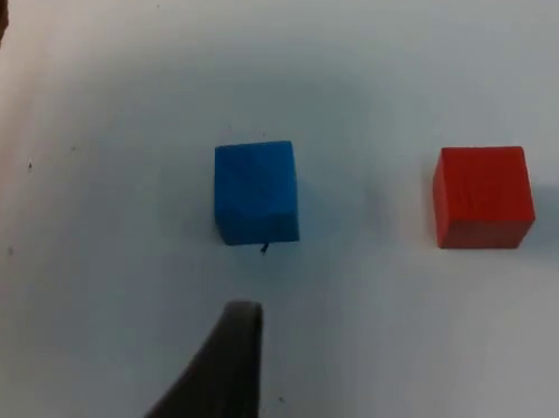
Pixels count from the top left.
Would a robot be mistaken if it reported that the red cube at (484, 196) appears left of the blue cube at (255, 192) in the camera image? Yes
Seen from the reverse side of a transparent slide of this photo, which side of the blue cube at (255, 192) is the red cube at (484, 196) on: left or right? Left
